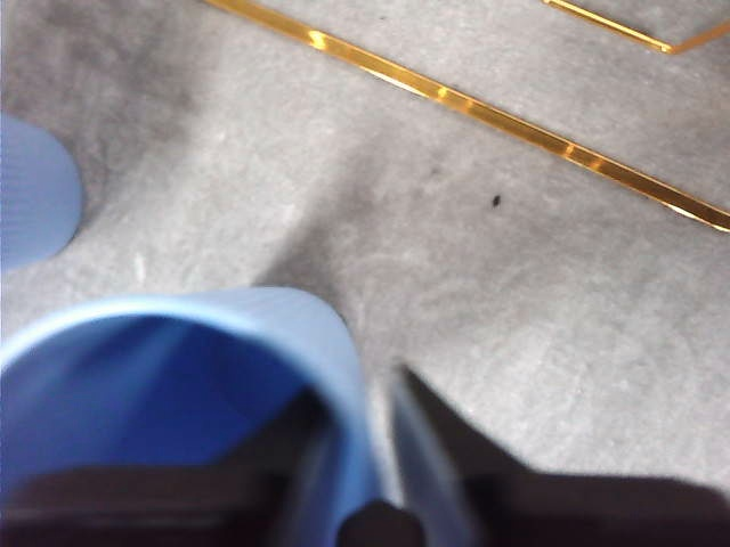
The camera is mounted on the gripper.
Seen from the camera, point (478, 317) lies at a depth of 19 centimeters.
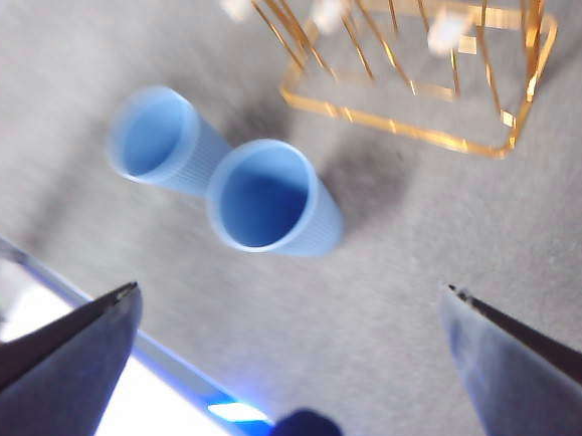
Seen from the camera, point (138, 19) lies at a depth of 60 centimeters.
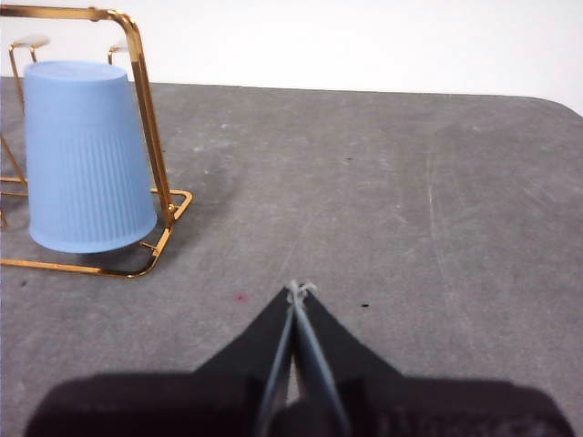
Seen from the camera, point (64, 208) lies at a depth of 26 centimeters.
